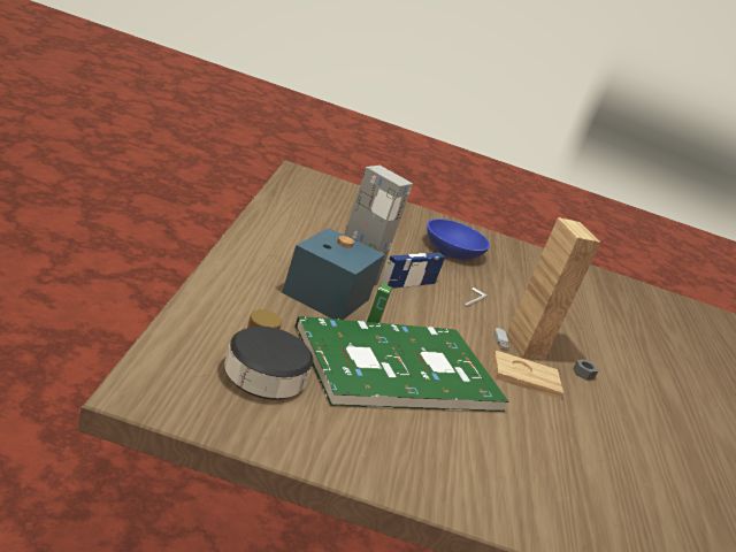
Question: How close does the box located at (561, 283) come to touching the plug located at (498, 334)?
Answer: 0.6 cm

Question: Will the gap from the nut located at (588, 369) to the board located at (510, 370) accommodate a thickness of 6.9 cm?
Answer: no

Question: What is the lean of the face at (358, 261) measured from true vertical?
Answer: 90 deg

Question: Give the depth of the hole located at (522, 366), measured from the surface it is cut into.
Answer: 0.4 cm

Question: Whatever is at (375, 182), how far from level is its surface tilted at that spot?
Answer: 90 deg

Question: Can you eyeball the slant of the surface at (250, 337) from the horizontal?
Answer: 0 deg

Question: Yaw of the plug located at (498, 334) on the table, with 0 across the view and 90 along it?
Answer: 88 deg

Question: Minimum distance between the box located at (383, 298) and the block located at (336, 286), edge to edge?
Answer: 2.3 cm

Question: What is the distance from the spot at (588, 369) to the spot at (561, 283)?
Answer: 12.5 cm

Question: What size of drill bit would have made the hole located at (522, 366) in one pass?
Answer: 2.6 cm

